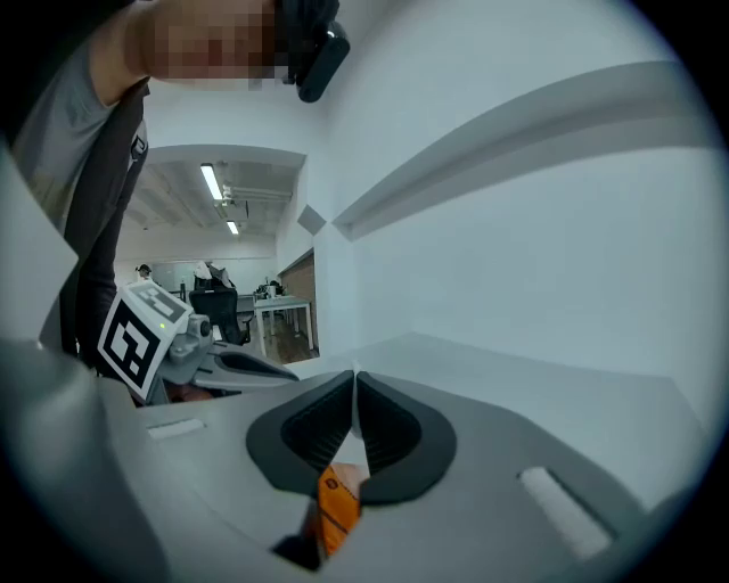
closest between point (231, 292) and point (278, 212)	point (231, 292)
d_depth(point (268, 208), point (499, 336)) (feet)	13
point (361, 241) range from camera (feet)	4
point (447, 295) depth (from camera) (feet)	2
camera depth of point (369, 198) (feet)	3
